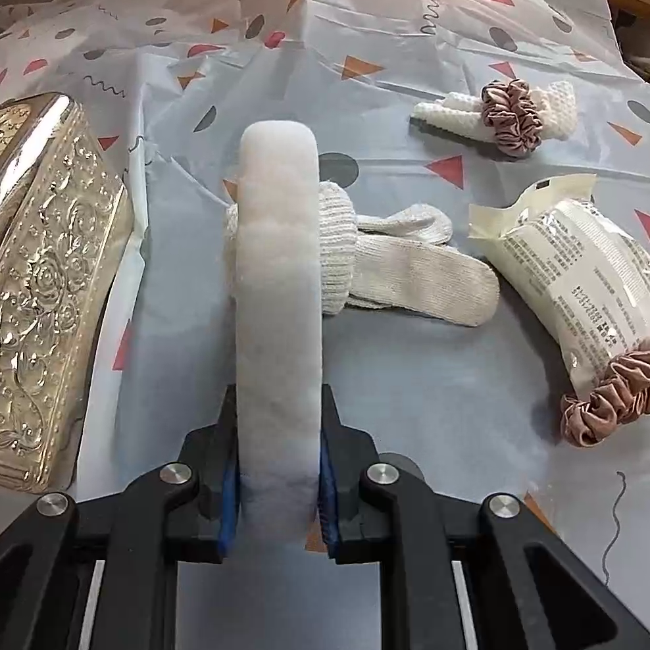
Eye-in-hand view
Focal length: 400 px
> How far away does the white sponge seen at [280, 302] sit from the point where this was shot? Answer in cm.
8.0 centimeters.
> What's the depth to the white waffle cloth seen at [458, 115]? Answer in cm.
21.5 centimeters.
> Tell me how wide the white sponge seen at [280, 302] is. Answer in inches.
0.7 inches.
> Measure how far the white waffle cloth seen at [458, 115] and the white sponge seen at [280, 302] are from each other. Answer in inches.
8.1 inches.
